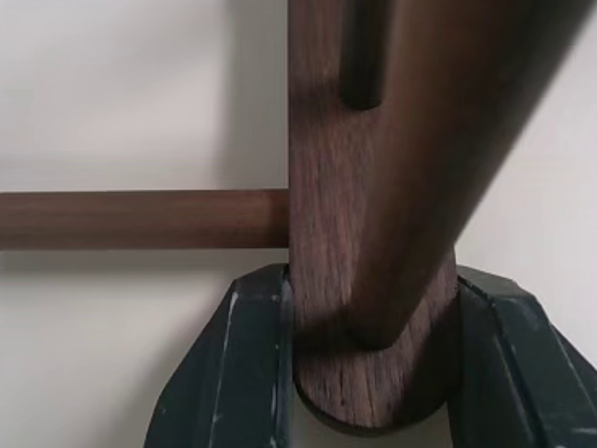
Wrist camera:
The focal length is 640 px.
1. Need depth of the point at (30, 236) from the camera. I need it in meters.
0.108 m
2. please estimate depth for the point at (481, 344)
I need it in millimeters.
80 mm
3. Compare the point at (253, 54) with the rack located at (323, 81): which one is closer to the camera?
the rack located at (323, 81)
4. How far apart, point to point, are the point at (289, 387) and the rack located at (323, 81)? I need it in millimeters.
57 mm
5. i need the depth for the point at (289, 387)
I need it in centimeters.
7.2 cm
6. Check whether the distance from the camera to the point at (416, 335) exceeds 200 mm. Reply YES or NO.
NO
